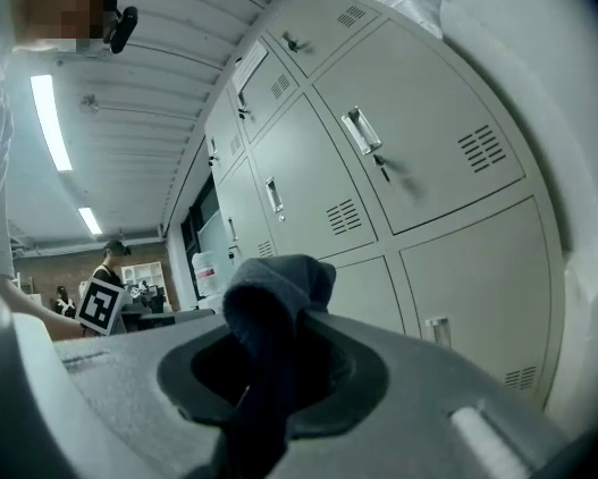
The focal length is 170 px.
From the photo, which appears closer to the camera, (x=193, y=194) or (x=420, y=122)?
(x=420, y=122)

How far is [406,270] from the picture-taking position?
312 mm

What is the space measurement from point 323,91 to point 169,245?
4.977m

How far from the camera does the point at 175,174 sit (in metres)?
2.409

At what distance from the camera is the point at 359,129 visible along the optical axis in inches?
12.54

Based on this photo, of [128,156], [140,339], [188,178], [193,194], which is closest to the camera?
[140,339]

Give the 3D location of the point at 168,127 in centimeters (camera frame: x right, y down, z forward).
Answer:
(-163.6, -140.9, 152.7)

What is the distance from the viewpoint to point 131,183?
6.613 ft

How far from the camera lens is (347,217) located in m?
0.374

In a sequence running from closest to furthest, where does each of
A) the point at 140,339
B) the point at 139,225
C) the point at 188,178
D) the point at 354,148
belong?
the point at 140,339 < the point at 354,148 < the point at 188,178 < the point at 139,225

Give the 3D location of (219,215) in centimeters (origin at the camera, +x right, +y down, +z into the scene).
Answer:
(-120.7, -36.0, 241.4)

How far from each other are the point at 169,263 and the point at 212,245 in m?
2.571

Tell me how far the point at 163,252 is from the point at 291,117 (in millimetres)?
5213

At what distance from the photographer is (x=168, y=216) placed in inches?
131.82

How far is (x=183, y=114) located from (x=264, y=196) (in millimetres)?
2085

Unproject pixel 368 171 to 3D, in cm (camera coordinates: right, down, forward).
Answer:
(14.5, -13.5, 32.8)

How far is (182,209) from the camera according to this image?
316.5 centimetres

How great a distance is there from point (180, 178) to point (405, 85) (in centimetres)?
317.2

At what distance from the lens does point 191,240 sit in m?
3.510

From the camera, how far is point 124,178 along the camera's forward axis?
184.5 centimetres

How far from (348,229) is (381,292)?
150 mm

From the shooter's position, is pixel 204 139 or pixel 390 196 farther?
pixel 204 139

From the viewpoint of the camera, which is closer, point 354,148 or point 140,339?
point 140,339
